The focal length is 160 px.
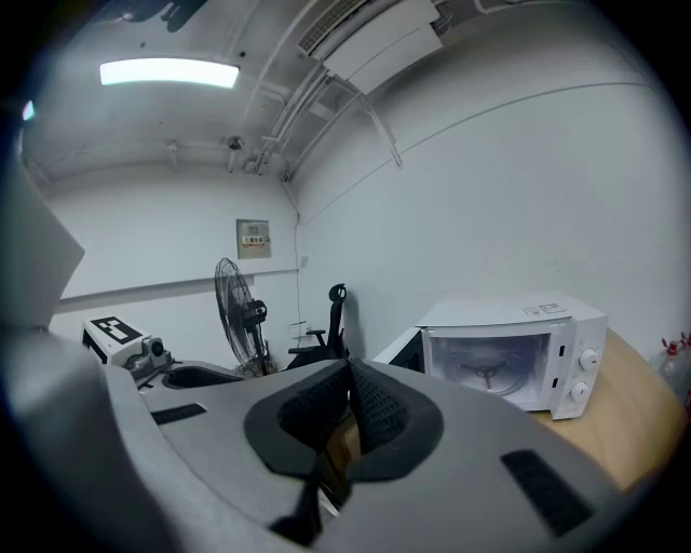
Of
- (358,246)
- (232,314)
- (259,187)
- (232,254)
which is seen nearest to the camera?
(232,314)

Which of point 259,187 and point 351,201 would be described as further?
point 259,187

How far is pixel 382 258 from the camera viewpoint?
149.6 centimetres

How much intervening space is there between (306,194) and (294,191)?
428 millimetres

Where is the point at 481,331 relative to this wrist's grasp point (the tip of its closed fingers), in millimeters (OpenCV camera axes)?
(311, 69, 195)

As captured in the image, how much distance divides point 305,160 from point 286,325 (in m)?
2.566

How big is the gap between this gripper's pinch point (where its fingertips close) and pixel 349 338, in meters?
1.981

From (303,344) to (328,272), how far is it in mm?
1277

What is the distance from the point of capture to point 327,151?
1.901 m

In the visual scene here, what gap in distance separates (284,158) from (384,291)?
7.916 ft

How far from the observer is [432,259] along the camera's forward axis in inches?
45.80

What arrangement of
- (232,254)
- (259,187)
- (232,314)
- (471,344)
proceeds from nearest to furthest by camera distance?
(471,344)
(232,314)
(232,254)
(259,187)

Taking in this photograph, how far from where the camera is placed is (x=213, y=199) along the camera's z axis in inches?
71.46

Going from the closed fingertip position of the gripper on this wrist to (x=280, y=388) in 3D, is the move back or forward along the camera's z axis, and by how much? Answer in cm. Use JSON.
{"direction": "back", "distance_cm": 3.9}

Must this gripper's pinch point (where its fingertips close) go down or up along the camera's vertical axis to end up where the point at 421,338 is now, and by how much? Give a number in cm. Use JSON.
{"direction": "down", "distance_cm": 11.1}

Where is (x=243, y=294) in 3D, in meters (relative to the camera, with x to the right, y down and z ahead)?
(-0.666, 0.109, 0.942)

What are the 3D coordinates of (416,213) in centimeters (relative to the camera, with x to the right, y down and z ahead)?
(55.1, -51.5, 120.8)

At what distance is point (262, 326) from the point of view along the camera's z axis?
84.78 inches

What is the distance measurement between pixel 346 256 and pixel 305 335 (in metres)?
1.497

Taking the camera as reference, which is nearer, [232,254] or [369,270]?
[369,270]

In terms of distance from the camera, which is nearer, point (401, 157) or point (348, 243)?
point (401, 157)

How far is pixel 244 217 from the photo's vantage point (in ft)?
6.906

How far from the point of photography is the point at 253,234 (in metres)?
2.173

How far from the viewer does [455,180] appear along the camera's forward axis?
37.49 inches

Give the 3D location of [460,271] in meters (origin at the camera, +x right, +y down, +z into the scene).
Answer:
(0.794, -0.040, 1.018)

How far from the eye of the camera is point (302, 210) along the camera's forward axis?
2458 mm

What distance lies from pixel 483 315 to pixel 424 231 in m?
0.980
